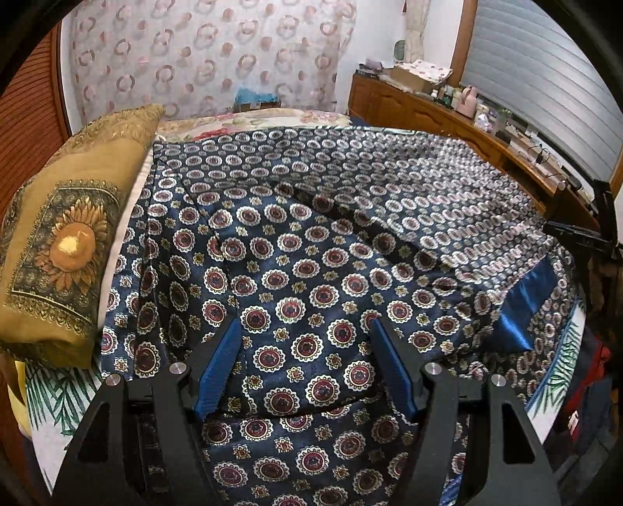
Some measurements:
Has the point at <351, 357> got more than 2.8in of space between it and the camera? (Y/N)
Y

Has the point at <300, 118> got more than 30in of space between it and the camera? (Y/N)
Y

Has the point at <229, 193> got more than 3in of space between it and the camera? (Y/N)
Y

